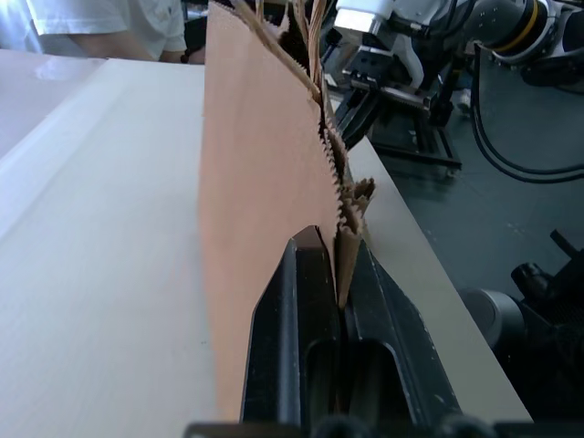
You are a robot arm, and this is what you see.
At which pixel can you see a pale table, and how far away, in cm?
(99,229), 26.7 centimeters
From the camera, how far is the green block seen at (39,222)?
I can't spot any green block.
